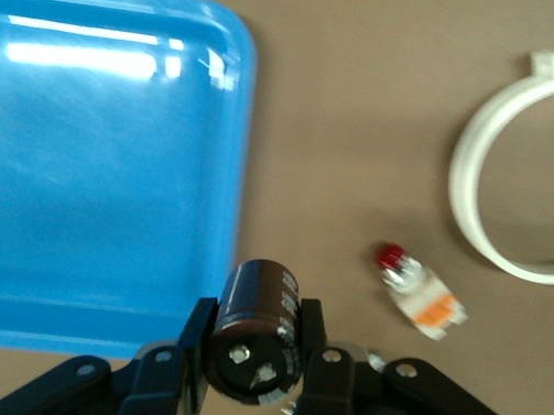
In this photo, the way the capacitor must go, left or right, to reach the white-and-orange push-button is right.
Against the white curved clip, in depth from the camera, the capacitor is closer.
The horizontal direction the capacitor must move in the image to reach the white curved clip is right.
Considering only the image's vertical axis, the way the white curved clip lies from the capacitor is up.
